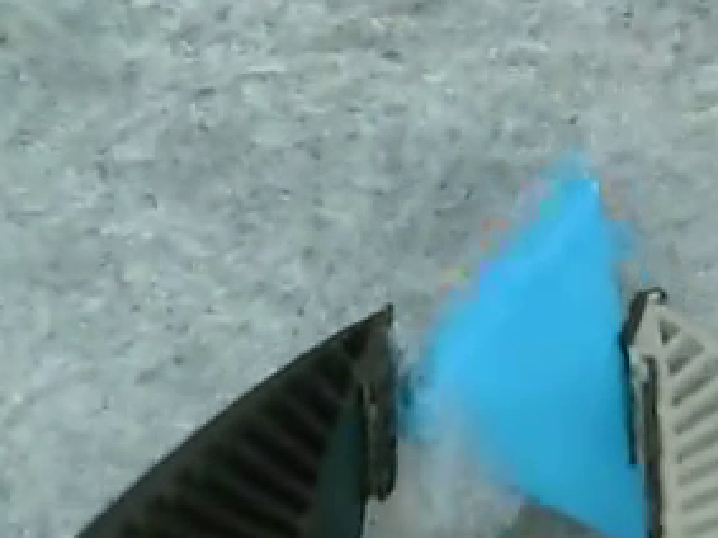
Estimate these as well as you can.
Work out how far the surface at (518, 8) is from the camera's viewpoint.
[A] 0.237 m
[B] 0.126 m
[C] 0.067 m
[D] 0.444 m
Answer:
B
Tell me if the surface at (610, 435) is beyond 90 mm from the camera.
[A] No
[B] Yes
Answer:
B
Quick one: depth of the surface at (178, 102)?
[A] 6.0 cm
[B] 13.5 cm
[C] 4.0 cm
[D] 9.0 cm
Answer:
B
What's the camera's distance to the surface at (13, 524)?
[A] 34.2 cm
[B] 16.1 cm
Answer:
B
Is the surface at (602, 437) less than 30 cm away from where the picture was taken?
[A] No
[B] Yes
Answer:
B
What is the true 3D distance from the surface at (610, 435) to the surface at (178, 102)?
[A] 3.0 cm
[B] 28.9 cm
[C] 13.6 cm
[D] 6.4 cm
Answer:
D
